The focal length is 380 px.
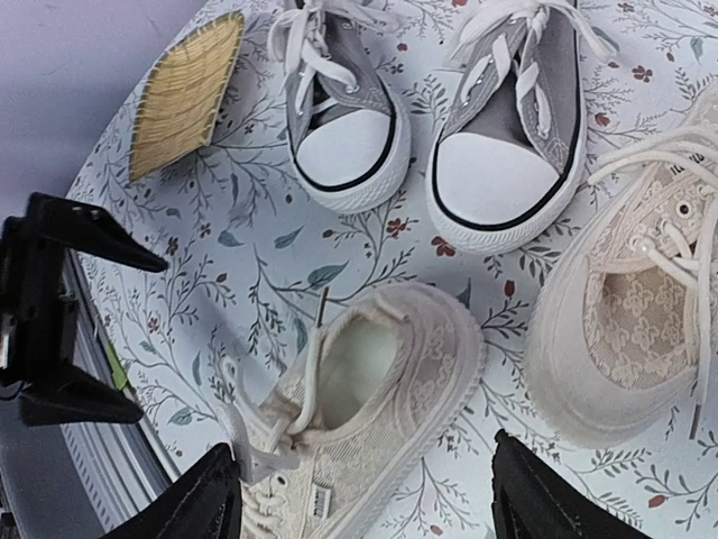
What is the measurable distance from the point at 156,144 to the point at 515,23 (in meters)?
0.364

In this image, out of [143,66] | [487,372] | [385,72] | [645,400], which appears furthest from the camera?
[143,66]

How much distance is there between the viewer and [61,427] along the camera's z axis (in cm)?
35.9

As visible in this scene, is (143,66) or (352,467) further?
(143,66)

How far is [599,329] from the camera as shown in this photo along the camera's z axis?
0.143 m

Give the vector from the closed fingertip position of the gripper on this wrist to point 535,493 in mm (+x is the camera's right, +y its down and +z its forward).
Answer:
(38, -2, -24)

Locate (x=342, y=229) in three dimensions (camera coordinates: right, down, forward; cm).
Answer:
(-1.3, -2.6, 26.4)

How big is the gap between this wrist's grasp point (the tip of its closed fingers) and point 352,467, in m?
0.074

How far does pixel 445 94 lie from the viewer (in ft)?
0.856

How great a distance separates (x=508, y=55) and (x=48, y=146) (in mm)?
709

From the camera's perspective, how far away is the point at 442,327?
0.164m

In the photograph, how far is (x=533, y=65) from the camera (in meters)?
0.182

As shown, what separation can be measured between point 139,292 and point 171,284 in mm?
52

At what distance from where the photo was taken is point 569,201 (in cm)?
19.0

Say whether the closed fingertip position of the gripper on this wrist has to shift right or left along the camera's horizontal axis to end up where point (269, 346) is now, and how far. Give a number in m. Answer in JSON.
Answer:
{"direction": "left", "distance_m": 0.066}

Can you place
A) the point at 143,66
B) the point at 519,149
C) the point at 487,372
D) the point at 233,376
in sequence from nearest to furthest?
the point at 519,149 < the point at 487,372 < the point at 233,376 < the point at 143,66

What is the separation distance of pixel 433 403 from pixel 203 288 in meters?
0.222

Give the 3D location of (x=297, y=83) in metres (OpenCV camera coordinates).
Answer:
(-0.045, -0.131, 0.251)

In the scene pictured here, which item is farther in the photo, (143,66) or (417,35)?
(143,66)

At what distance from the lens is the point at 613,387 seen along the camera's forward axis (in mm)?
132

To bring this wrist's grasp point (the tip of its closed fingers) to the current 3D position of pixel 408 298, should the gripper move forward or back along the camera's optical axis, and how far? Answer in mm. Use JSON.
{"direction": "forward", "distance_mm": 62}

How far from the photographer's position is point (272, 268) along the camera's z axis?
28.0 cm

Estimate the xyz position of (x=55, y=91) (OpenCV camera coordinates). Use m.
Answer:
(-0.507, -0.291, 0.448)

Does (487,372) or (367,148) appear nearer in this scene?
(487,372)

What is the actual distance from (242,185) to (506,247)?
0.227 meters

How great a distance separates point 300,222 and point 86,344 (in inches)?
12.69

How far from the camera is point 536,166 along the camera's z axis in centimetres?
18.0
